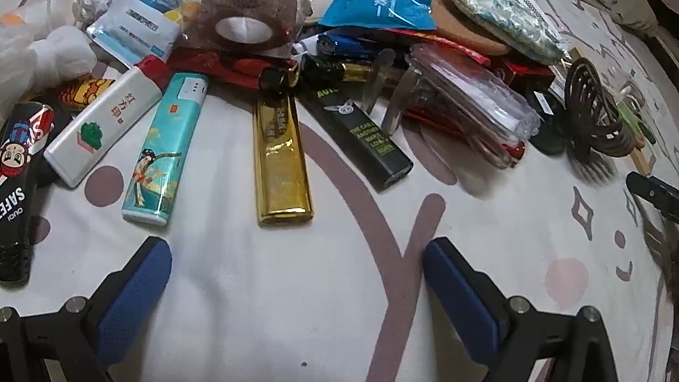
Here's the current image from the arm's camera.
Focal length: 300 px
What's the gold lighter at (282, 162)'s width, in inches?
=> 0.8 inches
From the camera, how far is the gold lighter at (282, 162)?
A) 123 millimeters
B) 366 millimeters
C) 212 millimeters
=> A
